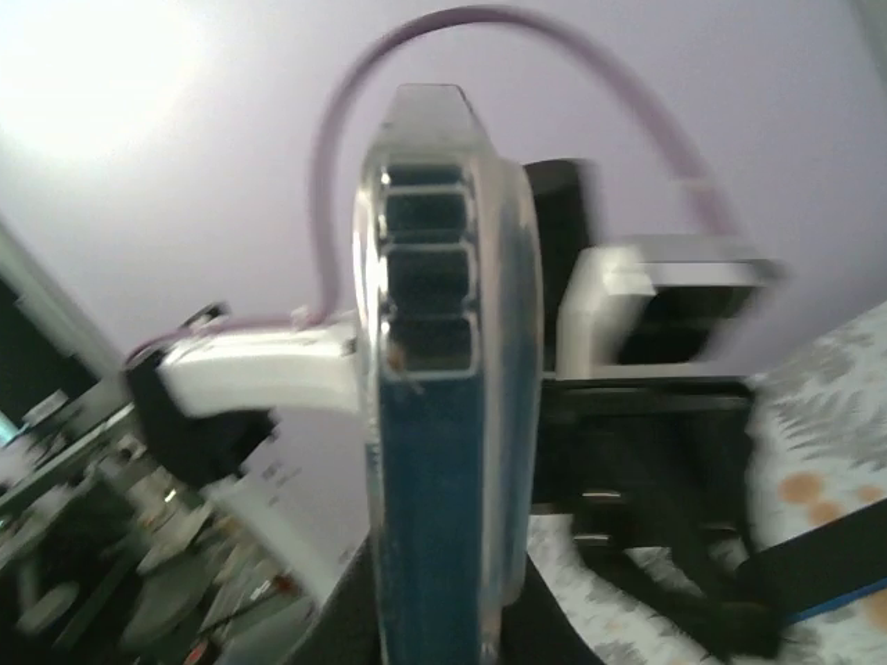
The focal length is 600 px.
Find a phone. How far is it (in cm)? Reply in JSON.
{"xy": [876, 547], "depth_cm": 47.1}
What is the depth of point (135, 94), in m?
0.706
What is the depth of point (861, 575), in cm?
46.0
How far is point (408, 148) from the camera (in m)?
0.055
